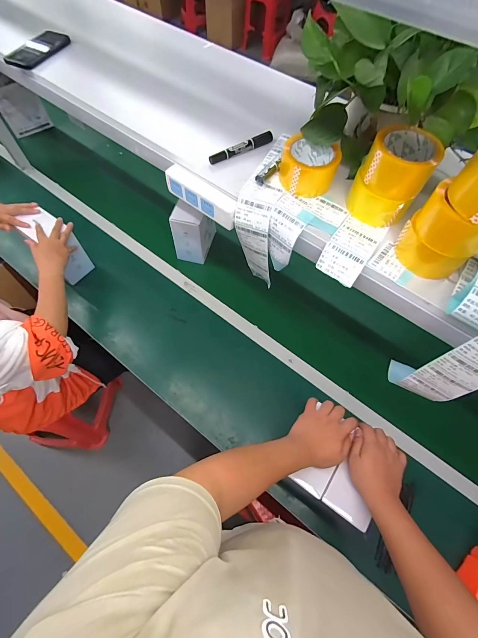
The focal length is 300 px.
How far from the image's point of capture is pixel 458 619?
0.380 m

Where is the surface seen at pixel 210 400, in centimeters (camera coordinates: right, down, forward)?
(-8.1, 22.9, 83.7)

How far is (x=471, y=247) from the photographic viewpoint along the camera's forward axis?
42.0 centimetres

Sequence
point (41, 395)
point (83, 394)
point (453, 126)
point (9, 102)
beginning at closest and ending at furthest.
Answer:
point (453, 126) < point (41, 395) < point (83, 394) < point (9, 102)

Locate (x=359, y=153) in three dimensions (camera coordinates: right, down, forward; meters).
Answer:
(0.229, -0.314, 0.566)

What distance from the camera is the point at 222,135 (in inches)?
27.94

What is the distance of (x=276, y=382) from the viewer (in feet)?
2.810

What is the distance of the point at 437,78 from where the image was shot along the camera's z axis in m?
0.389

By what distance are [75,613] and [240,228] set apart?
54.5 cm

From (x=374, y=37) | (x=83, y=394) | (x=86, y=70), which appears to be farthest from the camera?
(x=83, y=394)

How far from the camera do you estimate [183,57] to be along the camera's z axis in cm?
84.8

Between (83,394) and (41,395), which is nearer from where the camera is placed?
(41,395)

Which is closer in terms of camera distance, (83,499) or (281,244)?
(281,244)

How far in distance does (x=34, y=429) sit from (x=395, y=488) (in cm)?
108.0

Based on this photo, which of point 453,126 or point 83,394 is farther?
point 83,394

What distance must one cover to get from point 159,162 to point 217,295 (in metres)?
0.456

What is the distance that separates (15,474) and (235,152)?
5.405ft

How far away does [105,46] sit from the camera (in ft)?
3.050

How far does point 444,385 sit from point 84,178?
5.848 feet

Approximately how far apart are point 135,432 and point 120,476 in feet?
0.686

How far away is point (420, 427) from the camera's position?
889 millimetres

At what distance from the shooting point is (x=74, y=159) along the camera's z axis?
151.5 cm

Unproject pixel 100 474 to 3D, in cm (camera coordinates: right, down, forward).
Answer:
(-66.5, 75.1, 143.7)
